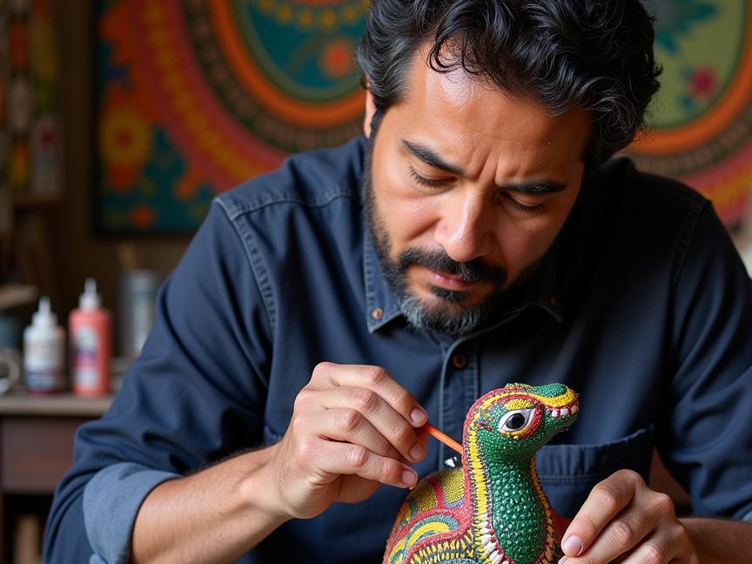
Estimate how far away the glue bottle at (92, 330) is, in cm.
254.5
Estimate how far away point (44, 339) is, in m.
2.527
